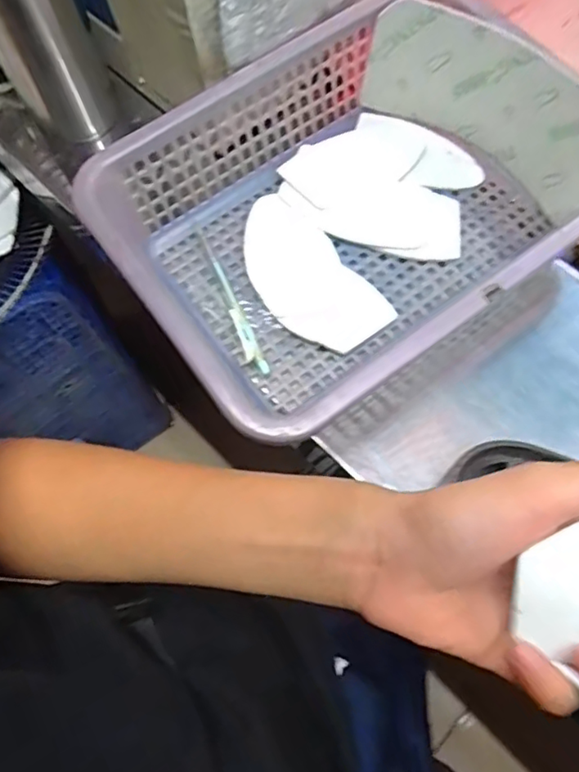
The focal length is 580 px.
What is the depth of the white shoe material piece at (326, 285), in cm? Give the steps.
Edges: (249, 211), (368, 339)
True size: about 13.1 cm
Apparent size = sqrt((368 - 249)^2 + (339 - 211)^2) = 175 px
Distance = focal length * true size / apparent size = 580 * 13.1 / 175 = 43.4 cm
